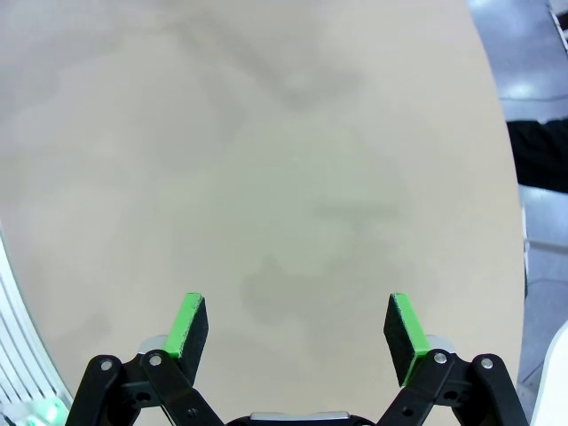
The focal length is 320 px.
How much distance separates the camera from the spot at pixel (377,285) (mm)? No need to be exact. Don't use digits.

Three hundred thirteen millimetres.

As seen in the photo, which lies farther from the camera: the spot at pixel (327,371) or the spot at pixel (133,162)?

The spot at pixel (327,371).

Tell me the distance from the camera to the spot at pixel (235,234). [mm] No need to be exact. Don't use digits.

Two hundred seventy-four millimetres.

Which would the camera see as farther away: the spot at pixel (80,98) or the spot at pixel (365,394)?

The spot at pixel (365,394).

How far is the spot at pixel (539,369) from me, looking through this camera (mm)? No need to be exact. Don't use digits.

One thousand eight hundred forty-two millimetres.

